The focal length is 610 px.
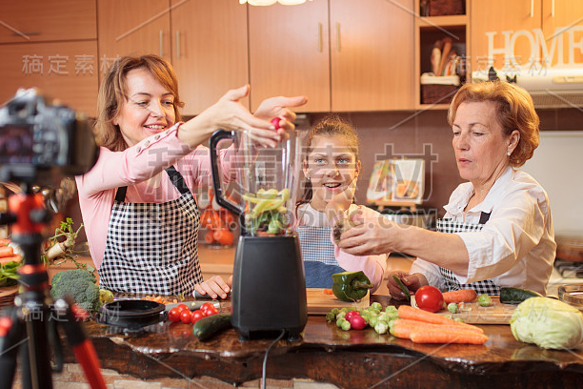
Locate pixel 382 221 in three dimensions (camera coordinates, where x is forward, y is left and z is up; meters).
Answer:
(1.30, -0.19, -0.06)

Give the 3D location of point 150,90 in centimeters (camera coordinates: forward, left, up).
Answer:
(174, 40, 30)

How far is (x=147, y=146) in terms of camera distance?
135cm

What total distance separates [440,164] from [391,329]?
8.02 feet

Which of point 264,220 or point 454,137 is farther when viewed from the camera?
point 454,137

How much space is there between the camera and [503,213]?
149 centimetres

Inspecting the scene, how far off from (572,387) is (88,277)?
3.35 feet

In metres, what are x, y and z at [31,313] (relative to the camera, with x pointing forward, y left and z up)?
(0.77, 0.32, -0.15)

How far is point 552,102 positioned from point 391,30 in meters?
0.89

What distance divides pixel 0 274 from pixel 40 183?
0.68m

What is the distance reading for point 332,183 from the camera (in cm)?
205

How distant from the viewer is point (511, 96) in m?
1.66

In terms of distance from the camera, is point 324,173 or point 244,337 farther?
point 324,173

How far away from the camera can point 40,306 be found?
30.2 inches

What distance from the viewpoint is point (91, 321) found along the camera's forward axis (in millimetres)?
1325

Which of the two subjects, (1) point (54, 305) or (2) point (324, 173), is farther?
(2) point (324, 173)

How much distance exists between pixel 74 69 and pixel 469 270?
2868mm

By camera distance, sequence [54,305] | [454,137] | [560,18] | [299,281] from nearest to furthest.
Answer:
[54,305]
[299,281]
[454,137]
[560,18]

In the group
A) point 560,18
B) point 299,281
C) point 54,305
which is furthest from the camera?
point 560,18

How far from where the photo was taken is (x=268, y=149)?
121cm

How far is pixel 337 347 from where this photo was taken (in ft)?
3.87

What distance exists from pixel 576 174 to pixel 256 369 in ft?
8.47

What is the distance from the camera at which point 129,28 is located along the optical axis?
3468 mm
